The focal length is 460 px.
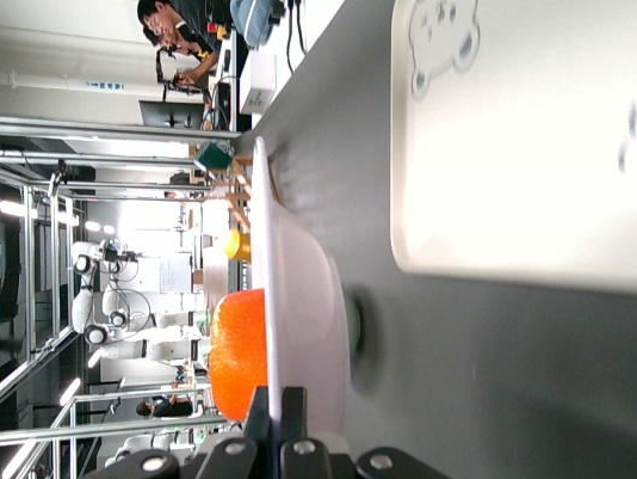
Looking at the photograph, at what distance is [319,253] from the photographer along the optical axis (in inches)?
7.51

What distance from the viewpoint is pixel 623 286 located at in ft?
0.755

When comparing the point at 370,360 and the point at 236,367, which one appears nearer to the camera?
the point at 236,367

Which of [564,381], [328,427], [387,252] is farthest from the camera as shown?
[387,252]

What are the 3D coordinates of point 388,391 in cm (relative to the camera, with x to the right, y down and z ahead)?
(7.3, 15.9, 48.0)

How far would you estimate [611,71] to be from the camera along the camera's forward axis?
24.1cm

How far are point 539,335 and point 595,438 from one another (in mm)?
62

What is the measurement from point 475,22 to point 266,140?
2.868ft

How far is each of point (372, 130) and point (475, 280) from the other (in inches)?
9.76

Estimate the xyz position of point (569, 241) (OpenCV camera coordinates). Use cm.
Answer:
(14.0, 0.2, 26.2)

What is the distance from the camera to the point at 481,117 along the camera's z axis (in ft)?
1.116

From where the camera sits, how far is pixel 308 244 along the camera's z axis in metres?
0.190

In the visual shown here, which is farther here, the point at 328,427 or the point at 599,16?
the point at 599,16

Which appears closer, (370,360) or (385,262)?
(385,262)

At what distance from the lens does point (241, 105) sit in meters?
1.259

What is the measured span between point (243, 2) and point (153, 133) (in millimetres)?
484

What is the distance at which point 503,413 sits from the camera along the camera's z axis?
1.017 feet

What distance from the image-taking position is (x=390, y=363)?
47.5 cm

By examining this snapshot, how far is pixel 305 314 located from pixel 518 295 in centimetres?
18.4

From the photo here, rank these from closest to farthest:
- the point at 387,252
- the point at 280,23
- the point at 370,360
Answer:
the point at 387,252, the point at 370,360, the point at 280,23

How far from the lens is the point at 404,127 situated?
0.455 m

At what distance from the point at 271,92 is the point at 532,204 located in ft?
3.128

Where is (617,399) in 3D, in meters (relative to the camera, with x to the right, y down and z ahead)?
(0.149, 0.080, 0.231)
